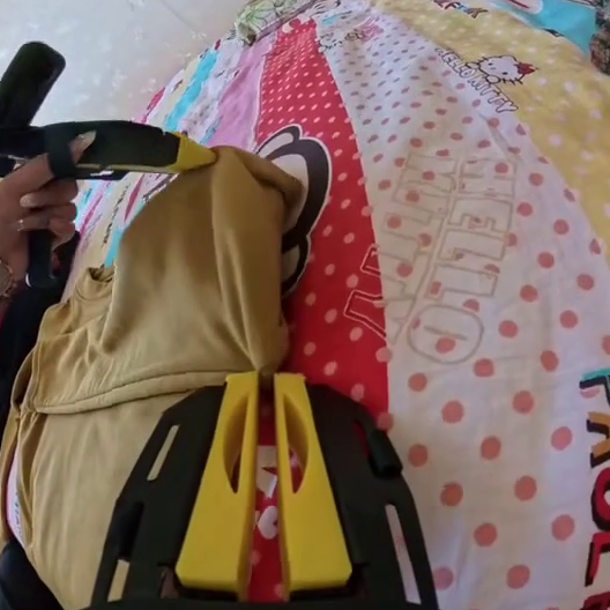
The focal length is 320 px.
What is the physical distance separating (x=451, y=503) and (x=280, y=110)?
1.171 ft

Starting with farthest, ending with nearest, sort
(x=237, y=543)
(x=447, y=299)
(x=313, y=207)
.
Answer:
(x=313, y=207), (x=447, y=299), (x=237, y=543)

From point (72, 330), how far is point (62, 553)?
0.909 ft

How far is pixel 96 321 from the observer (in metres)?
0.295

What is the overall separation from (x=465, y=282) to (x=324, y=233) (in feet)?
0.272

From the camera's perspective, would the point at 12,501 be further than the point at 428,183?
Yes

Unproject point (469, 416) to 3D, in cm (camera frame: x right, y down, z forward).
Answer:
(5.8, 3.5, 10.0)

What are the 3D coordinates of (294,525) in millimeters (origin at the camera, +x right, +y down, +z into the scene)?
(-1, 47, 60)

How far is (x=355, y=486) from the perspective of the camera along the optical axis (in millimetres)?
71

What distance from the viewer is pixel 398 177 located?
0.175 meters

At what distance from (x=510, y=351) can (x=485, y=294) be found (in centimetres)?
2.6

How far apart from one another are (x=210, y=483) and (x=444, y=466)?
76 mm

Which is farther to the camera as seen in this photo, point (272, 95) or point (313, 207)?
point (272, 95)

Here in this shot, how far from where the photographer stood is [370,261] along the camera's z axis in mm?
156

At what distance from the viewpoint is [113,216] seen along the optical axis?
52.2 centimetres

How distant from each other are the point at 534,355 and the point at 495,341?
1.5cm

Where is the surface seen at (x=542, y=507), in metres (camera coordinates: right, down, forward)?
(0.075, 0.054, 0.071)

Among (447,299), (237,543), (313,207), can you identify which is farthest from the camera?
(313,207)

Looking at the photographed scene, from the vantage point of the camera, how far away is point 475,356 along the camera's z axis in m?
0.110

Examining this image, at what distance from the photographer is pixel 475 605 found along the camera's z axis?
0.206ft

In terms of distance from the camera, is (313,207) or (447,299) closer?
(447,299)

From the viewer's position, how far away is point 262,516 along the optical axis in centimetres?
10.9

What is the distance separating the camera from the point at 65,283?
0.562 m
